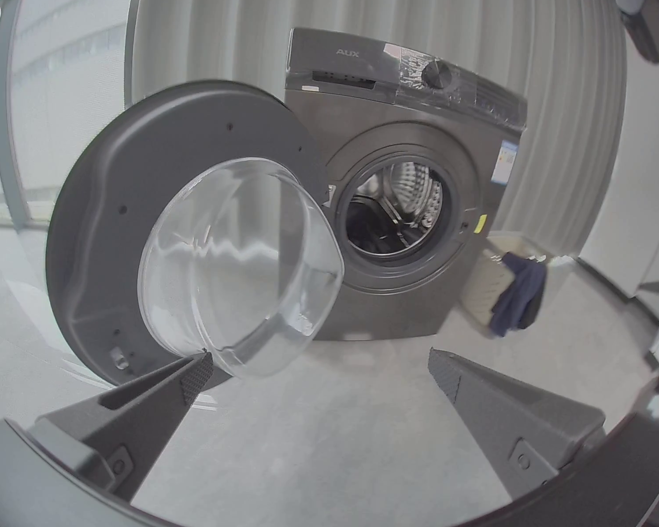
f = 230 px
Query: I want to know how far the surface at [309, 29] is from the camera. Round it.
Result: 29 centimetres
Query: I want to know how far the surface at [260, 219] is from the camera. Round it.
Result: 29 centimetres
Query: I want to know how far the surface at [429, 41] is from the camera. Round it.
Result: 65 centimetres
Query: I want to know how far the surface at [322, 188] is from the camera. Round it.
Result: 40 centimetres
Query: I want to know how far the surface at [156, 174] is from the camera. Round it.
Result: 15 centimetres
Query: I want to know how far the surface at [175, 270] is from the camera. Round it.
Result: 20 centimetres
